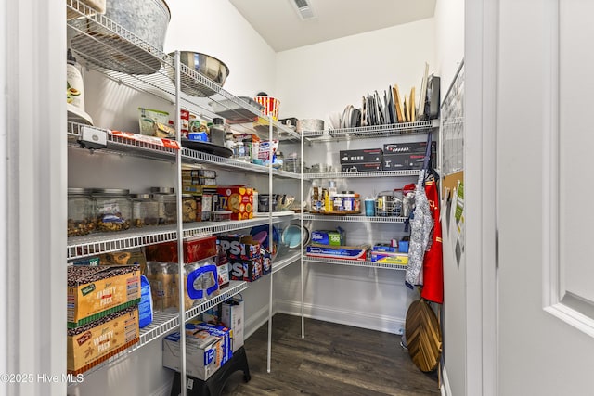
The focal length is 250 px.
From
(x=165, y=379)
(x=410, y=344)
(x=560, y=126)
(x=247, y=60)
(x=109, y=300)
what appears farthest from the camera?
(x=247, y=60)

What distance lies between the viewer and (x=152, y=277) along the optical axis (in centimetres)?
119

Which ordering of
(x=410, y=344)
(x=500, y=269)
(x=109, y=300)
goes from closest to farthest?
1. (x=500, y=269)
2. (x=109, y=300)
3. (x=410, y=344)

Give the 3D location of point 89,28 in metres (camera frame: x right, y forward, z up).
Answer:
(-0.71, 0.87, 0.58)

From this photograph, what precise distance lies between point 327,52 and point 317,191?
1459 mm

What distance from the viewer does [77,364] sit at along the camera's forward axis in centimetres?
74

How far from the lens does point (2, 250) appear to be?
39 cm

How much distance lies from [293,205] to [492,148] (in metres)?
1.97

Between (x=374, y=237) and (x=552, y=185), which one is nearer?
(x=552, y=185)

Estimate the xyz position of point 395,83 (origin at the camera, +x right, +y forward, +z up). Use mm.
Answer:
(919, 2344, 1070)

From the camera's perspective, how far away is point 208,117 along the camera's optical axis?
182cm

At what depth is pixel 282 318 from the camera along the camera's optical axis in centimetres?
260

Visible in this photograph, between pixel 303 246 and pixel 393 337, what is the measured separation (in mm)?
1128

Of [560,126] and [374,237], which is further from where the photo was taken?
[374,237]

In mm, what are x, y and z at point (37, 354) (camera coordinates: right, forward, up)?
(-428, 416, -259)

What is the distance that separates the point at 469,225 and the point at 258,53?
96.3 inches

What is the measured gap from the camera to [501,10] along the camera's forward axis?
55 centimetres

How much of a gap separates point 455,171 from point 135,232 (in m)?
1.50

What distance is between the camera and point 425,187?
6.25 feet

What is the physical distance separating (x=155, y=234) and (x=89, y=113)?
25.8 inches

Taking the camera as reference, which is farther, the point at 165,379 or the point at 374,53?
the point at 374,53

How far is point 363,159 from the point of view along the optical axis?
87.5 inches

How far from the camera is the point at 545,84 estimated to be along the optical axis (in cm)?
40
